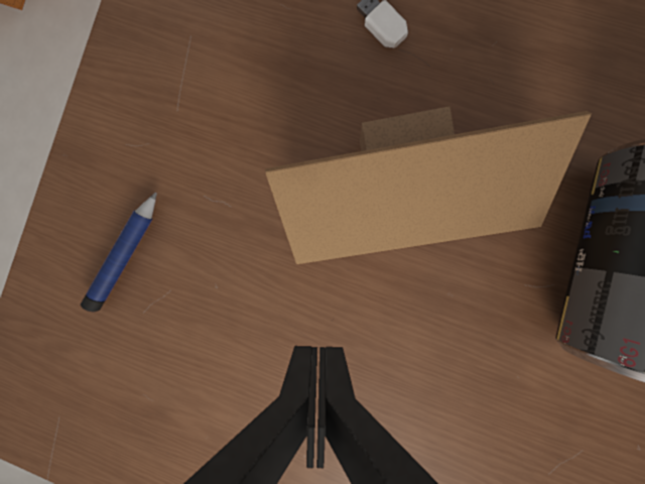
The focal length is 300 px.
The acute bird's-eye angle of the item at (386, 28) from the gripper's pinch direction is 46°.
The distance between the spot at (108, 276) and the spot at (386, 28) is 26 cm.
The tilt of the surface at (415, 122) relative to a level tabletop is 0°.
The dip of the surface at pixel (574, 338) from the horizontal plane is 84°.
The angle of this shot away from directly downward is 4°.
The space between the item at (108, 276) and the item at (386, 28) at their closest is 19 cm.
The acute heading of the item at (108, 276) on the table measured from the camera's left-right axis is 59°.
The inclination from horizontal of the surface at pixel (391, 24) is 0°.
